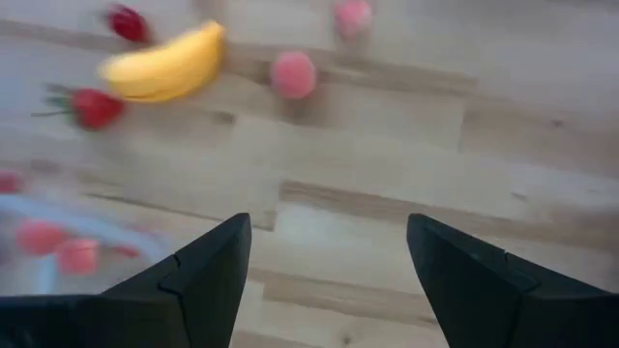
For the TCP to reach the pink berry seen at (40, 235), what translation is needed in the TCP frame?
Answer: Left by 219 millimetres, down by 75 millimetres and forward by 114 millimetres
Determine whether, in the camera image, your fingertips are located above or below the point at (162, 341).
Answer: Above
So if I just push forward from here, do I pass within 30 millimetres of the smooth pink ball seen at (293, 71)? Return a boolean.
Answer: False
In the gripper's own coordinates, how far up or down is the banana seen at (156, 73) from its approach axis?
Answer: Up by 44 millimetres
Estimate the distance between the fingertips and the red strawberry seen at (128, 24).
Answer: 228 millimetres
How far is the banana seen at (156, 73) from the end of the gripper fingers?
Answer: 185 millimetres
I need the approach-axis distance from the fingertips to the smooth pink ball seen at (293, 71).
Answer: 136 millimetres
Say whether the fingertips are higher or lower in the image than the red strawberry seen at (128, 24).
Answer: Lower
